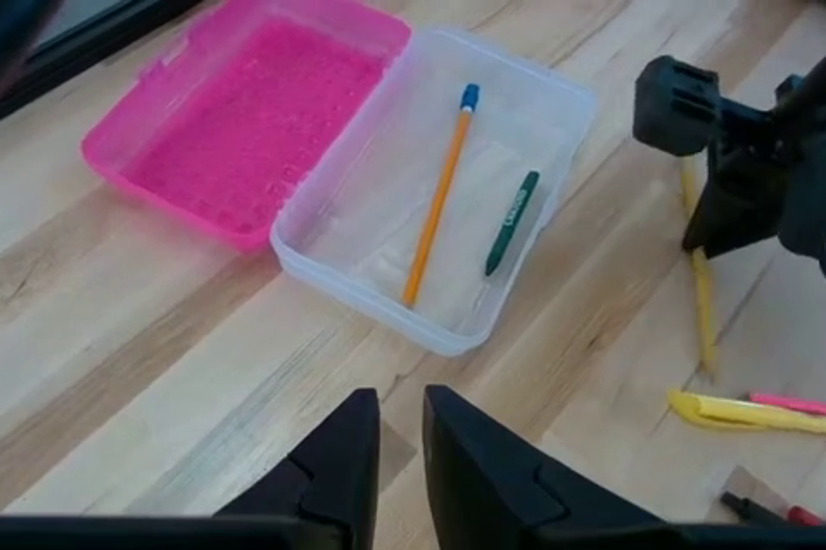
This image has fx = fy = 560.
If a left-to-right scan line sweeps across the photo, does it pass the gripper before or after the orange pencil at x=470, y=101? before
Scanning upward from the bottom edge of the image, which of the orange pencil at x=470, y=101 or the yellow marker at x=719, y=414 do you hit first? the yellow marker
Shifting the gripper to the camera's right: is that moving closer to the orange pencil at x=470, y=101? yes
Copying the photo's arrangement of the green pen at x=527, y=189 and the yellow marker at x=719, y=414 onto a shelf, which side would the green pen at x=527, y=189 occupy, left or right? left
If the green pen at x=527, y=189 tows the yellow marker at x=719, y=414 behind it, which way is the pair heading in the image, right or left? left
